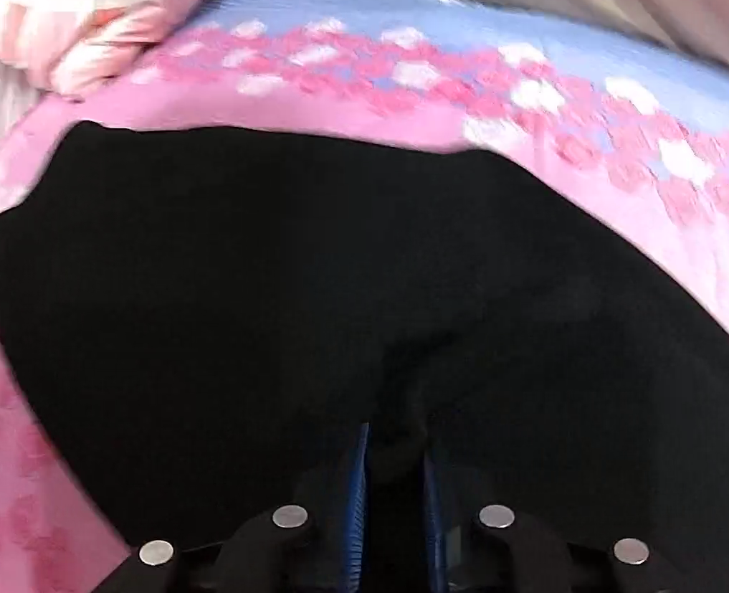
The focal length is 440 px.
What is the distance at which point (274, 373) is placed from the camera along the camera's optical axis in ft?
0.510

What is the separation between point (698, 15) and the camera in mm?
191

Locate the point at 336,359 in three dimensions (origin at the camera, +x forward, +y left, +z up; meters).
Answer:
(0.156, 0.010, -0.022)

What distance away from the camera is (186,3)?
1.350 feet

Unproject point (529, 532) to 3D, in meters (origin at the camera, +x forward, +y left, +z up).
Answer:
(0.069, -0.030, -0.043)

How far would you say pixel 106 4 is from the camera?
360 mm

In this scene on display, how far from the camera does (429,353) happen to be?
0.153 m

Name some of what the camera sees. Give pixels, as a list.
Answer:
- bed (168, 105)
- pants (288, 281)

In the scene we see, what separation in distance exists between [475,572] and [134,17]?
1.869 ft

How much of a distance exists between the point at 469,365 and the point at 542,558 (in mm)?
90

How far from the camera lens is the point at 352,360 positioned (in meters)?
0.155

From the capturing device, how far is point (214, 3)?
453 mm

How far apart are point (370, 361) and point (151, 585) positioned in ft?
0.351

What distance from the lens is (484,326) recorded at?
156 mm

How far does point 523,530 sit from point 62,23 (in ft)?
1.948
